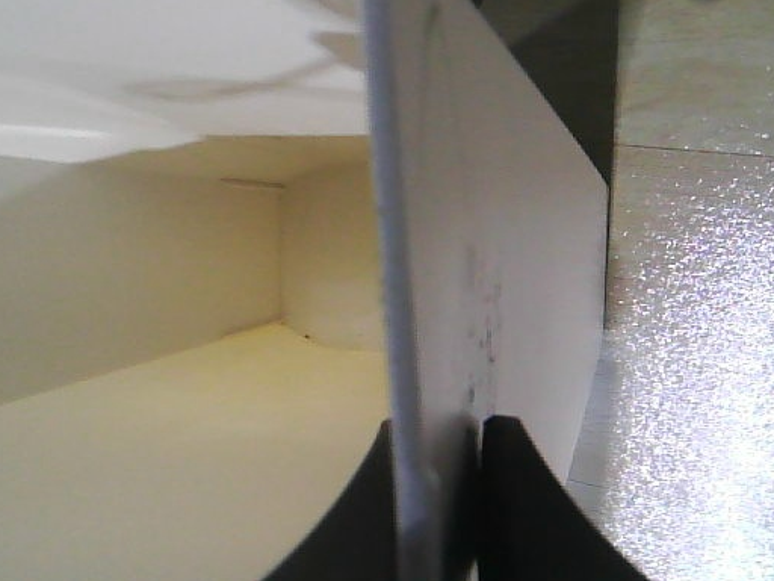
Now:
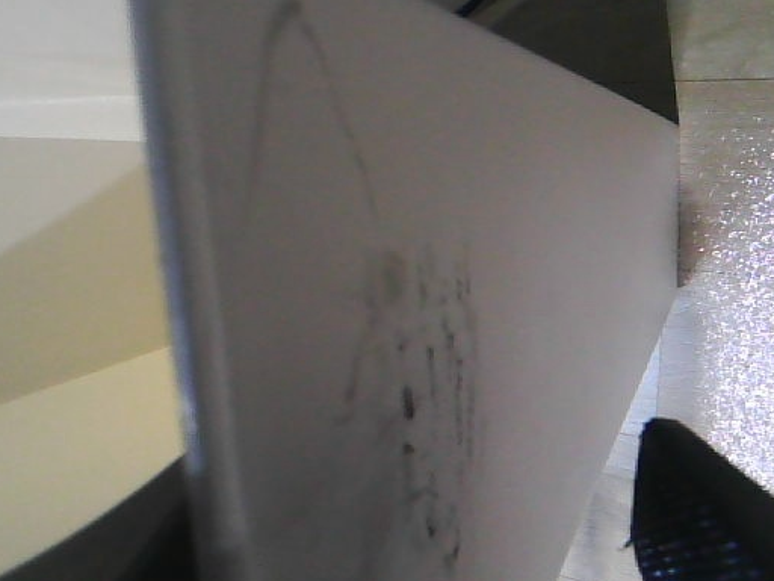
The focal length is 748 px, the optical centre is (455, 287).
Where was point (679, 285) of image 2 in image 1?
[603, 333]
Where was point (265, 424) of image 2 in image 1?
moved
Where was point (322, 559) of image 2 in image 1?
moved
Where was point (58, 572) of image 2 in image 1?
on the gripper
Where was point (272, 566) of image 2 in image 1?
moved
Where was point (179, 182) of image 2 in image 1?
moved
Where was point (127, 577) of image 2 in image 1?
on the gripper
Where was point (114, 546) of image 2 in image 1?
on the gripper
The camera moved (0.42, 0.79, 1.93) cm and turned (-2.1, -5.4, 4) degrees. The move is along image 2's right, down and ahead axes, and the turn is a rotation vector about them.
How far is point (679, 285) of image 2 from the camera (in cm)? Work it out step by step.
Same point in image 1: (603, 333)
Lens distortion: small
With the camera's turn undone = (603, 333) rotated by (2.1, 5.4, -4) degrees = (680, 293)
Shift in y = 293 - 285 = 8 px, too small to triangulate
Depth ~ 57.6 cm
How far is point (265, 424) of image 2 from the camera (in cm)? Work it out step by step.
Same point in image 1: it moved, so can't triangulate
Depth ~ 9.5 cm
